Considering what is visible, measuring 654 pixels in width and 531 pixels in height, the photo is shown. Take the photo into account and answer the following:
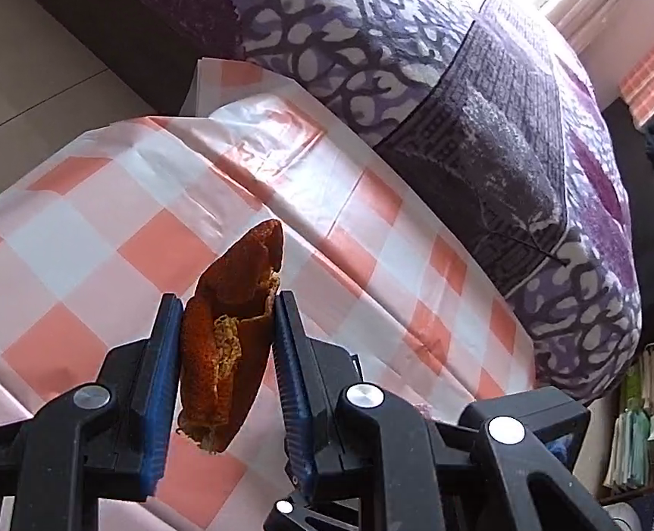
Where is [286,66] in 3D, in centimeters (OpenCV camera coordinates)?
(-4.4, -24.0, 52.8)

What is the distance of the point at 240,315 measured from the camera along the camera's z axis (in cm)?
11.4

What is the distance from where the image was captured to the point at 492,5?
99.9 cm

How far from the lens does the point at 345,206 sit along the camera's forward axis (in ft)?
1.473

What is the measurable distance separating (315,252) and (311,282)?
0.092ft

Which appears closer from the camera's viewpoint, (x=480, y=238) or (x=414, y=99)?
(x=414, y=99)

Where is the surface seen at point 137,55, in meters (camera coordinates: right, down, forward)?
(-0.278, -0.313, 0.606)

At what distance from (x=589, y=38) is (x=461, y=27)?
5.942ft

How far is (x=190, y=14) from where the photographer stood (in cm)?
51.8

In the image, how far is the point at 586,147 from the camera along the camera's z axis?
831 millimetres

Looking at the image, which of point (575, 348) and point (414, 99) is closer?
point (414, 99)

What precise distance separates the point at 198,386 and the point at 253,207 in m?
0.292

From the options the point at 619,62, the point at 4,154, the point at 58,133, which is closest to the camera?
the point at 4,154

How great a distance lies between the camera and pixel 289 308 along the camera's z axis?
11.2cm

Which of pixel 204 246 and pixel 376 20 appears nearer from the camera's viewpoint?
pixel 204 246

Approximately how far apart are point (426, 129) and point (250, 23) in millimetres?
249

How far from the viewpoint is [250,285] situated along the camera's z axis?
115 millimetres

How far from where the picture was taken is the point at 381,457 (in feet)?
0.229

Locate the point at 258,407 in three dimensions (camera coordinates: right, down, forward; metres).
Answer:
(-0.045, 0.101, 0.318)

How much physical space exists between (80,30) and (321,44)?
1.477ft

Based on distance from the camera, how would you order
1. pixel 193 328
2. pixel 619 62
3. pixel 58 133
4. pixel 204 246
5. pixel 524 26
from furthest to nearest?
pixel 619 62 → pixel 524 26 → pixel 58 133 → pixel 204 246 → pixel 193 328

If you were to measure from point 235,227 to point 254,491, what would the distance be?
0.665ft

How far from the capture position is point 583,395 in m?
0.605
